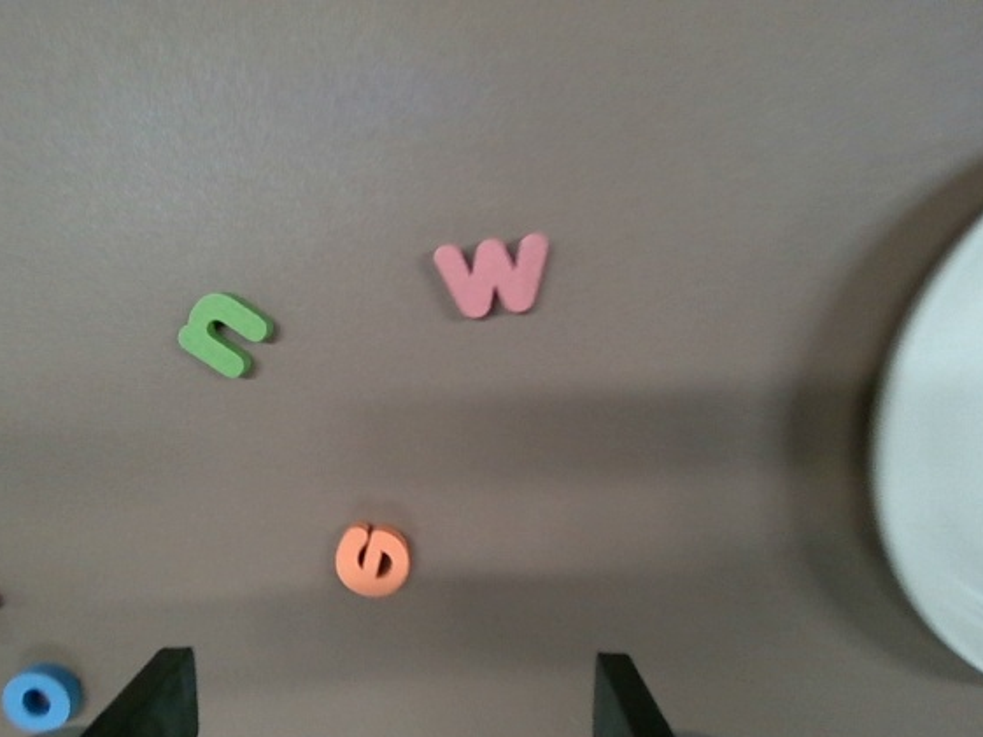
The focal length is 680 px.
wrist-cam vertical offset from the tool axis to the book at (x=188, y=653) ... Book not visible
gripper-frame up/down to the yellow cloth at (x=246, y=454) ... Not found
